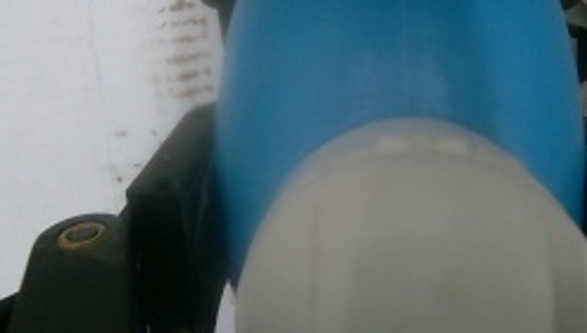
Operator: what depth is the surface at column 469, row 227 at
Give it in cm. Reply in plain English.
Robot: The surface at column 469, row 227 appears at a camera distance of 5.3 centimeters.
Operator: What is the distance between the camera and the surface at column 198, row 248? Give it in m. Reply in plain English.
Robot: From the viewpoint of this photo, the surface at column 198, row 248 is 0.076 meters away.
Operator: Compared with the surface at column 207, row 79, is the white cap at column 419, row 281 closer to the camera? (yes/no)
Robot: yes
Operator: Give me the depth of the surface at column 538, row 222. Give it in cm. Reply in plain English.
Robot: The range from the camera to the surface at column 538, row 222 is 5.5 centimeters.
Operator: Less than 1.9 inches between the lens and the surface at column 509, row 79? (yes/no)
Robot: no
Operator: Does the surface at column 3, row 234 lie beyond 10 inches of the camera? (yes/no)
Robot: yes
